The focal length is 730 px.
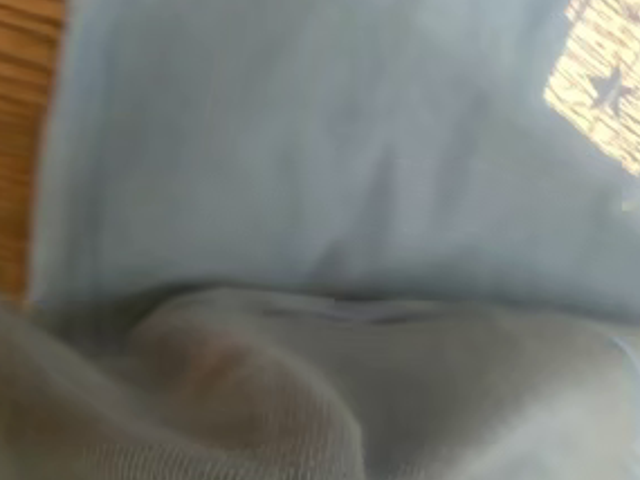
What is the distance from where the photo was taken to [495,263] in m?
0.267

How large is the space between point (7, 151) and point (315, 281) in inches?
4.38

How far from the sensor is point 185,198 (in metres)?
0.251

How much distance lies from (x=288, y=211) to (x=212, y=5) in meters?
0.072

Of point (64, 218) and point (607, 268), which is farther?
point (607, 268)

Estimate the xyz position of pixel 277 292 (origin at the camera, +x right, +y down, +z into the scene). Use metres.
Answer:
(-0.015, 0.019, 0.258)

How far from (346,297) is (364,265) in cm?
1.3

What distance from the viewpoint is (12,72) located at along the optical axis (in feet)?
0.786

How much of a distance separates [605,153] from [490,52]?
57mm

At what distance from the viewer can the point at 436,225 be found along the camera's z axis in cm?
26.3

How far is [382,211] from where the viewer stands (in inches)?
10.22

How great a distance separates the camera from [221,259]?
255 mm

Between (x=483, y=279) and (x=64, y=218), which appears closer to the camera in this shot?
(x=64, y=218)

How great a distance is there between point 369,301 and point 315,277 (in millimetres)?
21

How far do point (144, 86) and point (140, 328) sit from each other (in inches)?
3.20

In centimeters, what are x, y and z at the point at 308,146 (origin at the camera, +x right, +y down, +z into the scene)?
(-0.4, -3.2, 25.4)

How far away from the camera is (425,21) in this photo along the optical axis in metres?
0.252

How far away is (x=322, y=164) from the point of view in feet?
0.836

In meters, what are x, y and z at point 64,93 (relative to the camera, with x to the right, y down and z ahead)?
(-0.083, -0.048, 0.242)

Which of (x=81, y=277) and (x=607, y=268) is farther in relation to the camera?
(x=607, y=268)

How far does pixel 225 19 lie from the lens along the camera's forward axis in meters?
0.245
